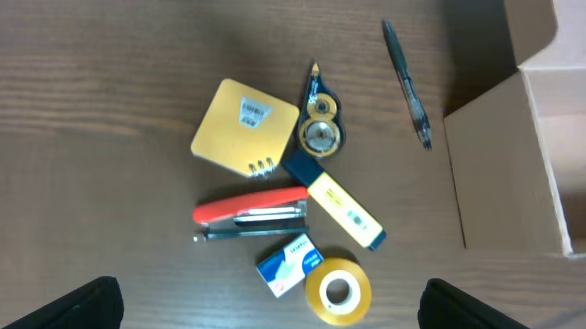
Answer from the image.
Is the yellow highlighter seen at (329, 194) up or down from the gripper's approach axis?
Down.

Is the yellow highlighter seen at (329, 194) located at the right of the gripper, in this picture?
yes

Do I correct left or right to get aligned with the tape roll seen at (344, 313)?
Right!

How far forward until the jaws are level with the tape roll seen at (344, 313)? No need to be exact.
About 5 inches.

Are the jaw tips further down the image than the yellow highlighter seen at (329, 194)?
Yes.

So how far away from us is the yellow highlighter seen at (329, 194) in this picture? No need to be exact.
About 12 inches.

